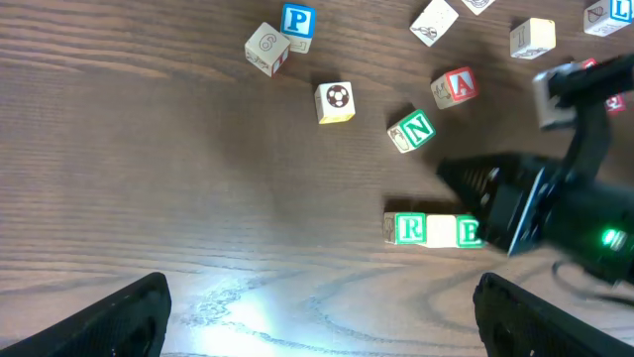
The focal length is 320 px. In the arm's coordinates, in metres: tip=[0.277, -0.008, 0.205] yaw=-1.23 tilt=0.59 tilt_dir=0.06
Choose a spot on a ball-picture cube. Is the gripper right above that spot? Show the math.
Ball-picture cube: pixel (333, 94)
Going straight down, the gripper lands at: (275, 237)
Gap right in the picture ≈ 0.046 m
Gap up in the picture ≈ 0.132 m
Picture right, in the arm's axes = (cos(yaw), sin(yaw)) = (cos(-1.23), sin(-1.23)) = (0.334, -0.942)
Picture up, in the arm's axes = (-sin(yaw), cos(yaw)) = (0.942, 0.334)
Move = gap right × picture right + gap up × picture up = 0.046 × (0.334, -0.942) + 0.132 × (0.942, 0.334) = (0.140, 0.001) m
Target = tip + move = (0.277, -0.008) + (0.140, 0.001) = (0.417, -0.007) m
Length of the move = √(0.140² + 0.001²) = 0.140 m
Lined up (within 0.02 m)? 0.140 ≥ 0.02, so no
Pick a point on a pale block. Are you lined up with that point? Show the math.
Pale block: pixel (533, 39)
Going straight down, the gripper lands at: (275, 237)
Gap right in the picture ≈ 0.260 m
Gap up in the picture ≈ 0.209 m
Picture right, in the arm's axes = (cos(yaw), sin(yaw)) = (cos(-1.23), sin(-1.23)) = (0.334, -0.942)
Picture up, in the arm's axes = (-sin(yaw), cos(yaw)) = (0.942, 0.334)
Move = gap right × picture right + gap up × picture up = 0.260 × (0.334, -0.942) + 0.209 × (0.942, 0.334) = (0.284, -0.175) m
Target = tip + move = (0.277, -0.008) + (0.284, -0.175) = (0.561, -0.183) m
Length of the move = √(0.284² + (-0.175)²) = 0.334 m
Lined up (within 0.02 m)? 0.334 ≥ 0.02, so no
